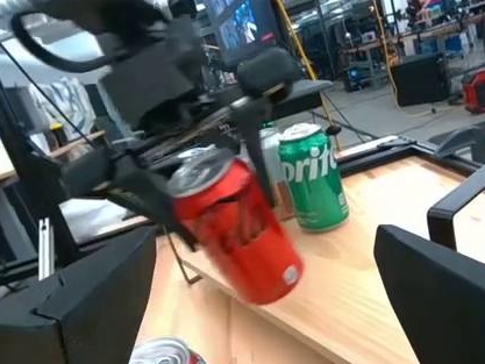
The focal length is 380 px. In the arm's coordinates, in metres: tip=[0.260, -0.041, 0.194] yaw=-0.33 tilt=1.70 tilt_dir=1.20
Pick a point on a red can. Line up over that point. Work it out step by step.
Red can: pixel (243, 230)
Where the gripper would land: below the image
Error right in the image ≈ -0.021 m
Error up in the image ≈ 0.154 m
Image right, in the arm's axes = (cos(yaw), sin(yaw)) = (cos(-0.33), sin(-0.33)) = (0.946, -0.324)
Image up, in the arm's axes = (-sin(yaw), cos(yaw)) = (0.324, 0.946)
Move = error right * image right + error up * image up = -0.021 * (0.946, -0.324) + 0.154 * (0.324, 0.946) = (0.030, 0.152) m
New position = tip + move = (0.260, -0.041) + (0.030, 0.152) = (0.290, 0.111) m
Length of the move = sqrt(0.030^2 + 0.152^2) = 0.155 m
Already lined up (within 0.02 m)? 0.155 >= 0.02, so no
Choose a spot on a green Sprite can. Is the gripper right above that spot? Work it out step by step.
Green Sprite can: pixel (313, 178)
Where the gripper would land: below the image
Error right in the image ≈ 0.061 m
Error up in the image ≈ 0.330 m
Image right, in the arm's axes = (cos(yaw), sin(yaw)) = (cos(-0.33), sin(-0.33)) = (0.946, -0.324)
Image up, in the arm's axes = (-sin(yaw), cos(yaw)) = (0.324, 0.946)
Move = error right * image right + error up * image up = 0.061 * (0.946, -0.324) + 0.330 * (0.324, 0.946) = (0.165, 0.292) m
New position = tip + move = (0.260, -0.041) + (0.165, 0.292) = (0.425, 0.251) m
Length of the move = sqrt(0.165^2 + 0.292^2) = 0.335 m
Lined up (within 0.02 m)? 0.335 >= 0.02, so no
